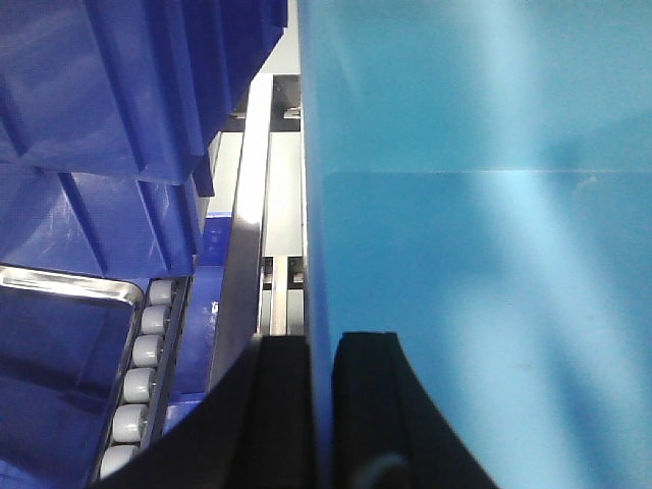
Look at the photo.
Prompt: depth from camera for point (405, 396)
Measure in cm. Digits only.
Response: 8.8

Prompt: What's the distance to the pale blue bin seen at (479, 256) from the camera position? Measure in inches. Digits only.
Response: 8.5

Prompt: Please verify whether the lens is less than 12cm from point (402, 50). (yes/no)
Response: no

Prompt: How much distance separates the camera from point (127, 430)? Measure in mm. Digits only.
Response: 417

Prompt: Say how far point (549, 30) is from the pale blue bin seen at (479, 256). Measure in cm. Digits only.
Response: 9.9

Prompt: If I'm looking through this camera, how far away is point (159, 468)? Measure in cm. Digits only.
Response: 6.8

